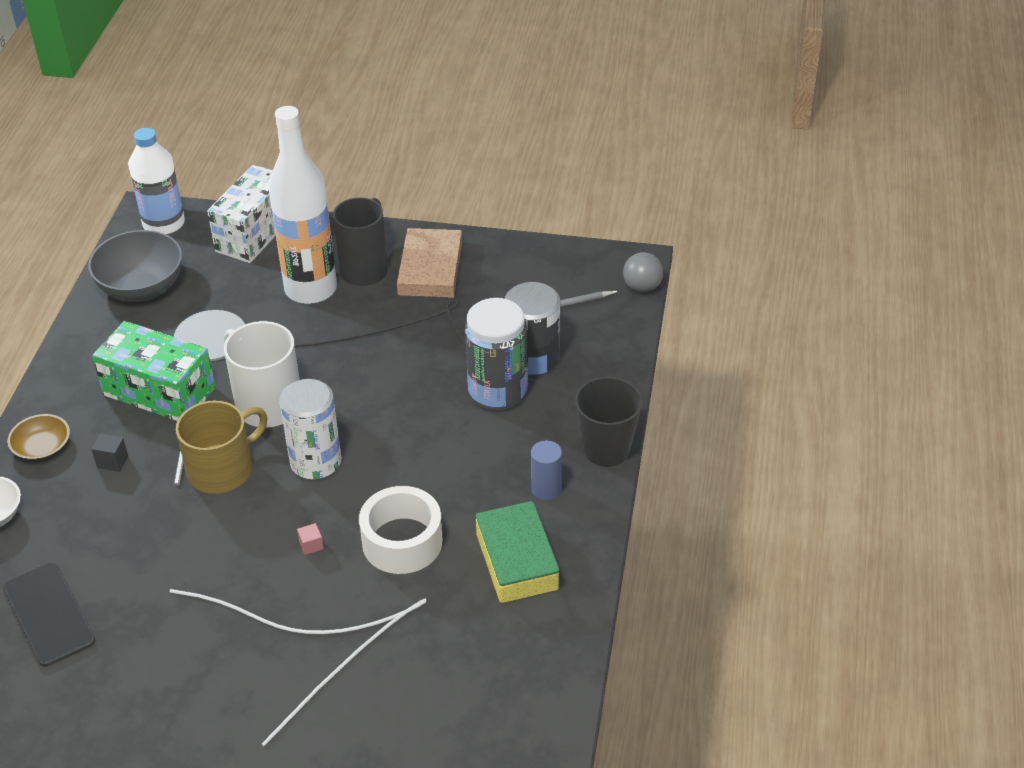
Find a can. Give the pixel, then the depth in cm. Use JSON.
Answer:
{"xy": [539, 324], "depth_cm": 205.7}

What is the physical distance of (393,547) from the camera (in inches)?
73.12

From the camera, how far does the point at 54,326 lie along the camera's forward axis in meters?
2.209

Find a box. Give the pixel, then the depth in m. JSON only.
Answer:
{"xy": [430, 263], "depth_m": 2.258}

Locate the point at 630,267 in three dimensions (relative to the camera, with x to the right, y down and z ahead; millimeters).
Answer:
(167, -164, 2211)

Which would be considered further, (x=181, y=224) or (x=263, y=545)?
(x=181, y=224)

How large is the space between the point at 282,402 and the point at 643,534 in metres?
1.060

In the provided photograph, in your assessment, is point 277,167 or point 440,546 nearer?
point 440,546

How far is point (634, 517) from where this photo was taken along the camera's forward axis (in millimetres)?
2847

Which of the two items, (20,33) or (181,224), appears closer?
(181,224)

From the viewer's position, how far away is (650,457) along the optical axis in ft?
9.681

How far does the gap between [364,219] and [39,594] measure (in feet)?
2.358

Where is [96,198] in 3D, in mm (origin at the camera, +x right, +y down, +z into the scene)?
(-934, -417, 3528)

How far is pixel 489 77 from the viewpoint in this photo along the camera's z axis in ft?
12.619

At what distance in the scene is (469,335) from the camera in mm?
2010

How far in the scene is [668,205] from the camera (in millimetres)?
3484

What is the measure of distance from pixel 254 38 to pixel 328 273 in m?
1.946

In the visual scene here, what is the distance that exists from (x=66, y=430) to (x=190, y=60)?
6.813 ft

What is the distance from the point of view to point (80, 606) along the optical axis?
1862 mm
